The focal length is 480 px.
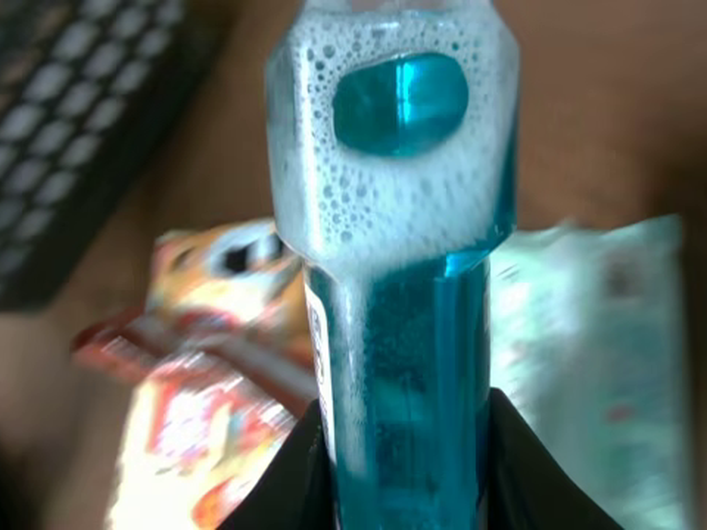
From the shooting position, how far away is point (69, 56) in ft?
1.168

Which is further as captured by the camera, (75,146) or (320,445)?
(75,146)

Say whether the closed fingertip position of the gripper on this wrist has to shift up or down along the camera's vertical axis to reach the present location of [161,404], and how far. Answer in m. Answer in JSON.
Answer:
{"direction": "down", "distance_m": 0.045}

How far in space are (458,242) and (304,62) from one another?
0.030 metres

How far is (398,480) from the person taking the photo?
0.225 feet

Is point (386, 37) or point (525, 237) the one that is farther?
point (525, 237)

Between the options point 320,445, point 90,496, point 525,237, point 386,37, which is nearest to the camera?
point 386,37

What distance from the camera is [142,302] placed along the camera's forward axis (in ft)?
1.266

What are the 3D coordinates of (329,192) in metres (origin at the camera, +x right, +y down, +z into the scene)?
(-0.003, -0.010, 0.063)

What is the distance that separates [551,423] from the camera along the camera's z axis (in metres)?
0.198

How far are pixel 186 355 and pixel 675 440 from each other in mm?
230

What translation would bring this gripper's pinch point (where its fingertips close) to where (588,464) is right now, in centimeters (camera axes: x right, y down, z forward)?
(8.7, 4.7, 9.1)

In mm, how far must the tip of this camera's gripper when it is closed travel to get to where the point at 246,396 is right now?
171

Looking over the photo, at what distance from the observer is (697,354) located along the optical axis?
17.6 cm

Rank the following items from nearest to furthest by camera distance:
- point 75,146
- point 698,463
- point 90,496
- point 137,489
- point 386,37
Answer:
1. point 386,37
2. point 698,463
3. point 137,489
4. point 90,496
5. point 75,146

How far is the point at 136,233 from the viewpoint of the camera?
1.386ft

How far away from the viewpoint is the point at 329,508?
3.00 inches

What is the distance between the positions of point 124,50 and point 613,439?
1.344ft

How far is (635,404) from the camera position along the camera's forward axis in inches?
7.18

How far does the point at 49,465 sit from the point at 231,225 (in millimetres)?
243

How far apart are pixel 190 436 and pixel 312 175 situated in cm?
25.0

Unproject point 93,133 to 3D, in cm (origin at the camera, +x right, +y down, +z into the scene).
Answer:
(-20.9, -10.7, 40.3)

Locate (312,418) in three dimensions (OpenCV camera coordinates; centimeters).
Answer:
(-0.7, 2.7, 8.5)

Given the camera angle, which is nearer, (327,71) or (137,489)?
(327,71)

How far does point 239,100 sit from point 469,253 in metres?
0.374

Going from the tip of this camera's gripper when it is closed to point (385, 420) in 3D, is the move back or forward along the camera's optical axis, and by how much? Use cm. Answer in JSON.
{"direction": "back", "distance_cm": 2.7}

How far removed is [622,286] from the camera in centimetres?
19.7
